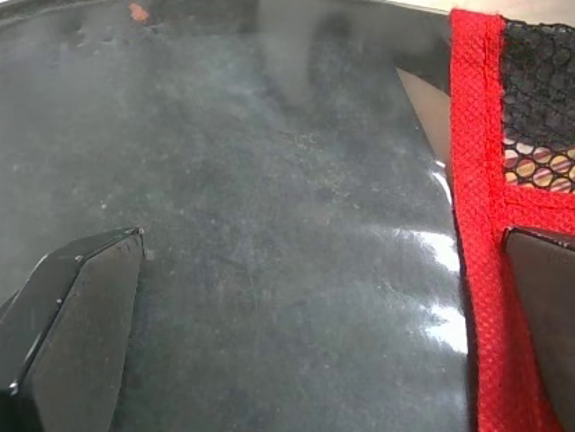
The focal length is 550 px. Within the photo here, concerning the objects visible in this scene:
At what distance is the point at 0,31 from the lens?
0.138 metres

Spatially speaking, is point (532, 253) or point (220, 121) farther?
point (220, 121)

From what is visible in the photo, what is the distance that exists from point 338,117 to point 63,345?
0.080 meters

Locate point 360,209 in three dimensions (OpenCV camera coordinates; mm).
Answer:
(15, -1, 113)

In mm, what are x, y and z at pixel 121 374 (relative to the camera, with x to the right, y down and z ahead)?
(-27, 26, 91)

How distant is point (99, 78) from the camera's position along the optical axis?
0.133 meters

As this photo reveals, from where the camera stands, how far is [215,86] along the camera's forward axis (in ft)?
0.428

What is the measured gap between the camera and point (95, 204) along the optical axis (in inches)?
4.41

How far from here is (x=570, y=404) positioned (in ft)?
0.268

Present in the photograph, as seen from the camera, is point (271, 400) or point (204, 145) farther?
point (204, 145)

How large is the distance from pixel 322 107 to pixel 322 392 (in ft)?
0.209

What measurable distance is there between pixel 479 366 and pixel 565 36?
0.078 m

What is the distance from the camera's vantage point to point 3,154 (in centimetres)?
12.3

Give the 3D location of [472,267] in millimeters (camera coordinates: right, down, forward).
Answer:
(35, 10, 104)

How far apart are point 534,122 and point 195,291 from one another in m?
0.080

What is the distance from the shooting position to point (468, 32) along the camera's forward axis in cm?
12.8

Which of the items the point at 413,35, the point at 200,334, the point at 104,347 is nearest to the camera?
the point at 104,347

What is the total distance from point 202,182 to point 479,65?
6.8 centimetres

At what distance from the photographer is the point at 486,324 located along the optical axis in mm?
99

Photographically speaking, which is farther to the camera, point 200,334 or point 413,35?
point 413,35

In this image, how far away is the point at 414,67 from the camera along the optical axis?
129 mm

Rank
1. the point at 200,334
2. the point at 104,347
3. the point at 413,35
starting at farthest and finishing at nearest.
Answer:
1. the point at 413,35
2. the point at 200,334
3. the point at 104,347
